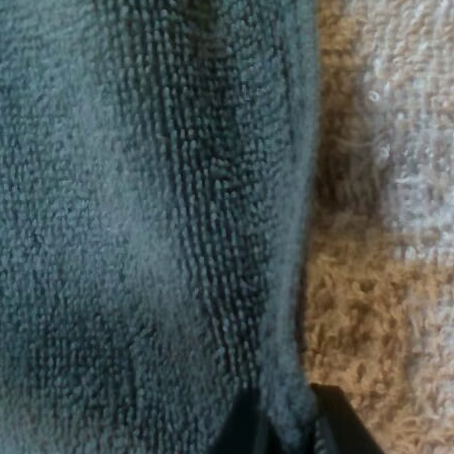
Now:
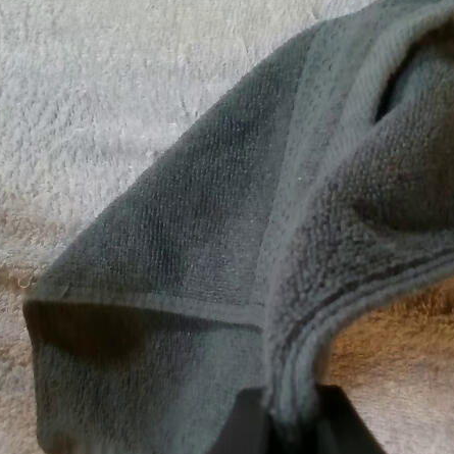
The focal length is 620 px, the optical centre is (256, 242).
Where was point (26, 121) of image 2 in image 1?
out of view
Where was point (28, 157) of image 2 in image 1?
out of view
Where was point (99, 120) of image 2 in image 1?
out of view
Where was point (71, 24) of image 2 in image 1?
out of view
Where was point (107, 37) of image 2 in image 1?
out of view
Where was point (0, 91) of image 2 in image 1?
out of view
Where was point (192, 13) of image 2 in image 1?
out of view
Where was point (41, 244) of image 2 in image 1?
out of view
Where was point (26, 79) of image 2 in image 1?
out of view
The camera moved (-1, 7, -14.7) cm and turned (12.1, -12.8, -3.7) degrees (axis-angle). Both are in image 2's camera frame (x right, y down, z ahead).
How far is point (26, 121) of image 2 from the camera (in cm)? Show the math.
In image 1: out of view, so can't triangulate
Estimated depth ≈ 33.5 cm
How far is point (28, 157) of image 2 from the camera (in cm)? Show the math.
In image 1: out of view, so can't triangulate
Estimated depth ≈ 33.6 cm
